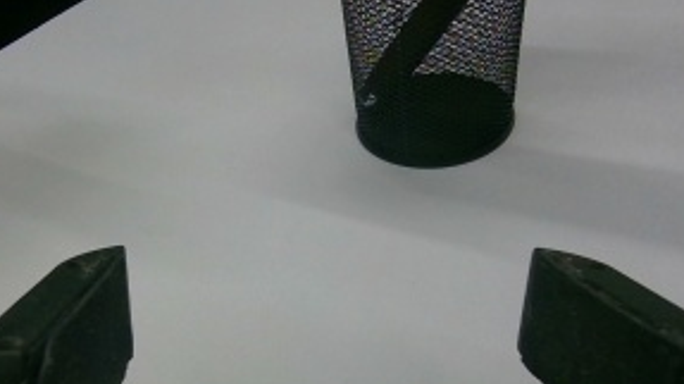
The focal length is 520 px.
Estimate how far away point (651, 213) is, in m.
0.212
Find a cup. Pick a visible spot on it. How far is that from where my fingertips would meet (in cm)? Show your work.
Where the fingertips would meet: pixel (321, 272), depth ≈ 11.2 cm
Cup: pixel (434, 10), depth ≈ 20.4 cm
Ahead = object depth - fingertip depth = 20.4 - 11.2 = 9.2 cm
Right of the fingertips ≈ 5.2 cm
Down from the fingertips ≈ -9.8 cm
Distance = √(ahead² + right² + down²) = √(9.2² + 5.2² + (-9.8)²) = 14.4 cm
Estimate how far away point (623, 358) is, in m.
0.072
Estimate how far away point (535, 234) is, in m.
0.217
